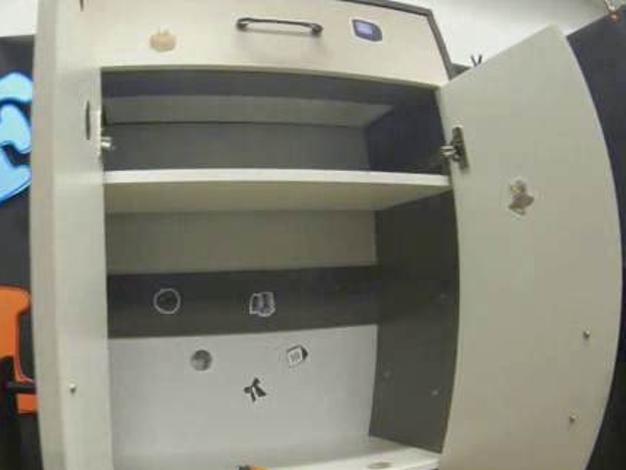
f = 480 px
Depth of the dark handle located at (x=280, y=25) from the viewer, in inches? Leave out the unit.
19.9

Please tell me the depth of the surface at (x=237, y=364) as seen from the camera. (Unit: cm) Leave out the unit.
69.6

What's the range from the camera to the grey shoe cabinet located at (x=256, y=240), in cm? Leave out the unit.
73.6

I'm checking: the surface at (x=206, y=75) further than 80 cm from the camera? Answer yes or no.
No

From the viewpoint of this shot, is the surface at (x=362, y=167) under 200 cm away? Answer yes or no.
Yes

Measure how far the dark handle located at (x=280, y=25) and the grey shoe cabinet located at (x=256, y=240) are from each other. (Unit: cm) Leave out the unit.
37.6

